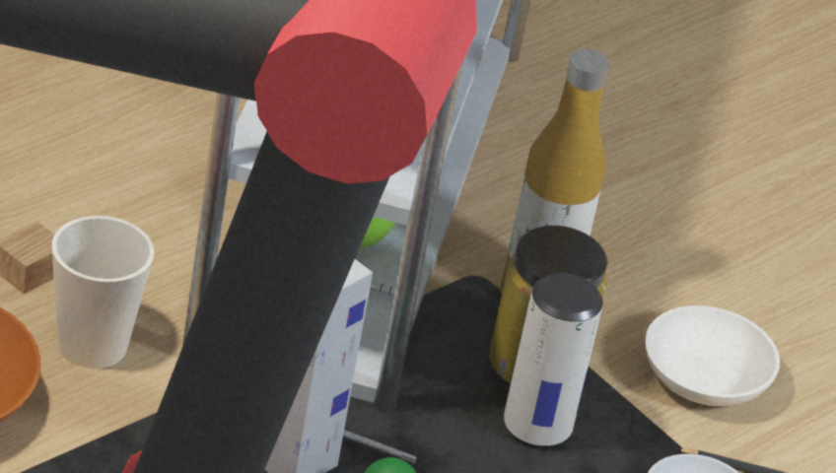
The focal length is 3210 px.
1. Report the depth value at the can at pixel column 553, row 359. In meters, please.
2.4 metres
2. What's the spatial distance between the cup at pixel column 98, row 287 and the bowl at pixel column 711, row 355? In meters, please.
0.5 metres
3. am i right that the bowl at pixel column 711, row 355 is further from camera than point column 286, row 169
yes
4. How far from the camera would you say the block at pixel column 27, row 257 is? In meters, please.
2.5 metres
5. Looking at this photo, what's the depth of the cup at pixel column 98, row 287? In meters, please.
2.3 metres
